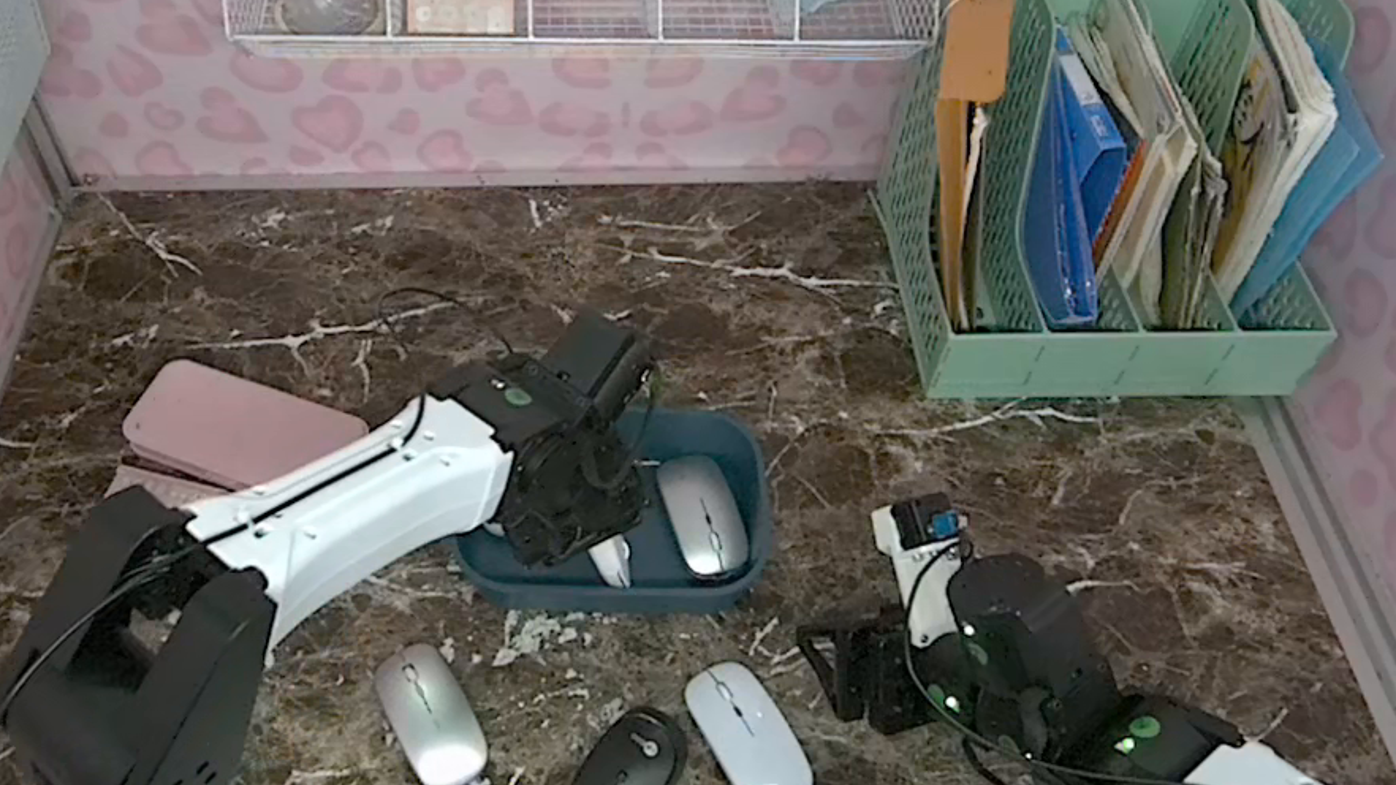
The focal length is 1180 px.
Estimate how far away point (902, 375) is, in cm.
107.5
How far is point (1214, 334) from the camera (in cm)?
101.4
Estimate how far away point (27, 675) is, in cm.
49.5
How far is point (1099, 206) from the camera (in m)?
0.97
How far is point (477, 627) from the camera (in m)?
0.93
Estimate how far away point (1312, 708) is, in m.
0.88
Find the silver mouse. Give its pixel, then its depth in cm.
(434, 720), 86.0 cm
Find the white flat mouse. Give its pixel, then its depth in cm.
(743, 722), 85.3 cm
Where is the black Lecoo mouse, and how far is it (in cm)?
(621, 779), 82.8 cm
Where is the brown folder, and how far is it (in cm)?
(977, 68), 83.5 cm
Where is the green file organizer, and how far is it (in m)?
(1105, 181), 0.963 m
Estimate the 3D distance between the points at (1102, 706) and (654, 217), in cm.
65.0
